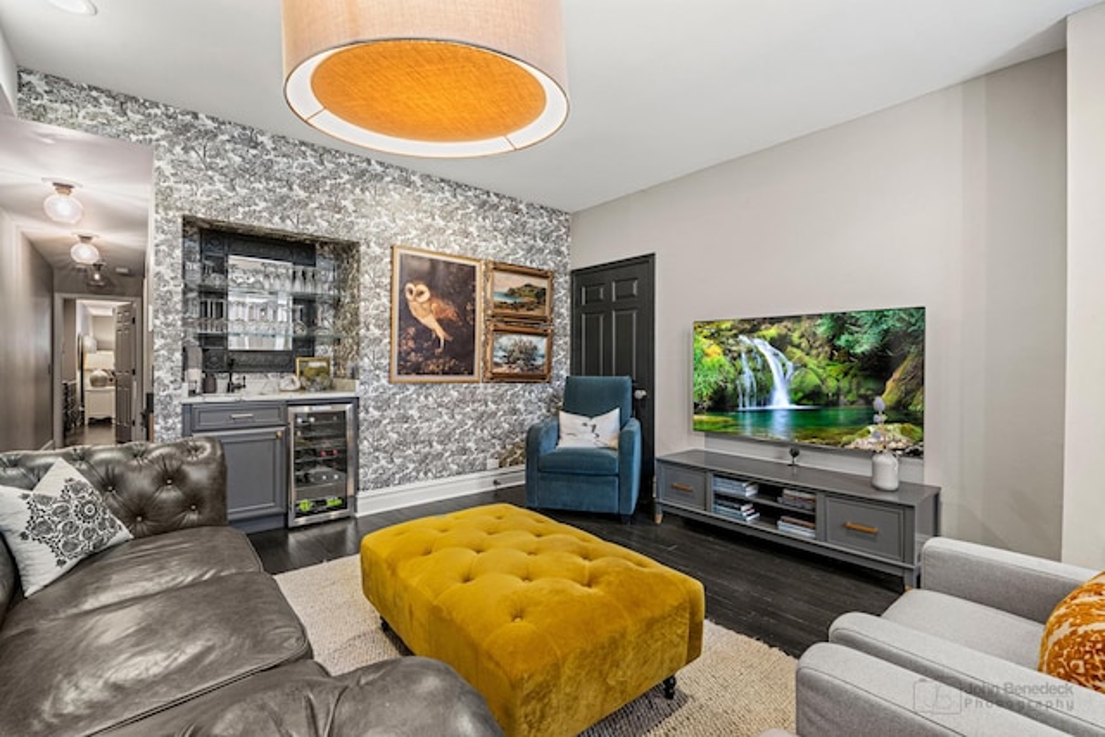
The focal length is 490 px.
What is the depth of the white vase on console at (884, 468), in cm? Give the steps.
Opposite edges: (886, 450), (886, 491)
Physical size ≈ 23.2 cm
Apparent size = 491 - 450 = 41 px
Distance from the camera = focal length × physical size / apparent size = 490 × 23.2 / 41 = 277.3 cm
